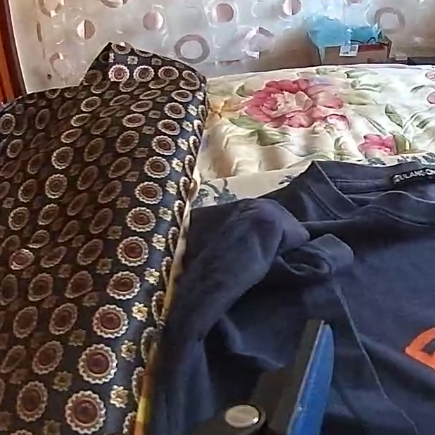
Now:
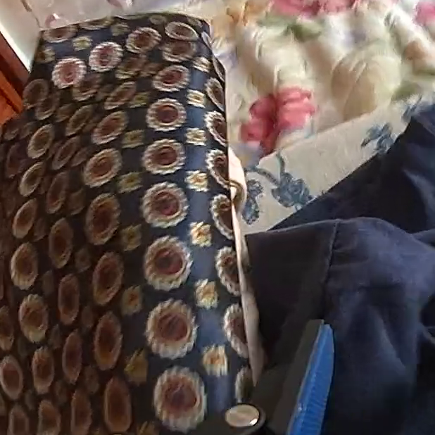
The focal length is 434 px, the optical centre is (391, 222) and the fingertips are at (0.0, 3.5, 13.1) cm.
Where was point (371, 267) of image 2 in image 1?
[259, 212]
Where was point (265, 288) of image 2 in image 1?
[194, 234]
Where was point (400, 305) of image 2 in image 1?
[269, 231]
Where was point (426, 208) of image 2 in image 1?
[306, 213]
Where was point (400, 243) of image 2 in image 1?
[281, 211]
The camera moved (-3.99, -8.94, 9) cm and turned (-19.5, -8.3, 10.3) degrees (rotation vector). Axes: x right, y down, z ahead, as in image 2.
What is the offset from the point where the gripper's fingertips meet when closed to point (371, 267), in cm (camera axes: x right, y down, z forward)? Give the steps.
Same point in image 1: (259, 212)
Lens distortion: small
Without the rotation = (259, 212) rotated by (19.5, 8.3, -10.3) degrees = (307, 80)
Parallax in y = 80 - 267 = -187 px
Pixels from centre = 80 - 222 = -142 px
Depth = (focal length * move down - pixels from centre * move ahead) / parallax = (434 * (-8.94) - (-142) * 9) / (-187) = (-3879.96 - (-1278)) / (-187) = -2601.96 / (-187) = 13.9 cm
Right of the camera = (x - centre x) * depth / focal length = (371 - 391) * 13.9 / 434 = -0.6 cm
Down from the camera = (y - centre y) * depth / focal length = (267 - 222) * 13.9 / 434 = 1.4 cm
Offset = (right, down, depth) - fingertips = (-0.6, 1.4, 13.9) - (0.0, 3.5, 13.1) = (-0.6, -2.1, 0.8) cm
Between the fingers? maybe
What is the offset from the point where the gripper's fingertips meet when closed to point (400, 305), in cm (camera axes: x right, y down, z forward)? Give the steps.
Same point in image 1: (269, 231)
Lens distortion: small
Without the rotation = (269, 231) rotated by (19.5, 8.3, -10.3) degrees = (321, 98)
Parallax in y = 98 - 305 = -207 px
Pixels from centre = 98 - 222 = -124 px
Depth = (focal length * move down - pixels from centre * move ahead) / parallax = (434 * (-8.94) - (-124) * 9) / (-207) = (-3879.96 - (-1116)) / (-207) = -2763.96 / (-207) = 13.4 cm
Right of the camera = (x - centre x) * depth / focal length = (400 - 391) * 13.4 / 434 = 0.3 cm
Down from the camera = (y - centre y) * depth / focal length = (305 - 222) * 13.4 / 434 = 2.6 cm
Offset = (right, down, depth) - fingertips = (0.3, 2.6, 13.4) - (0.0, 3.5, 13.1) = (0.3, -0.9, 0.3) cm
Between the fingers? yes
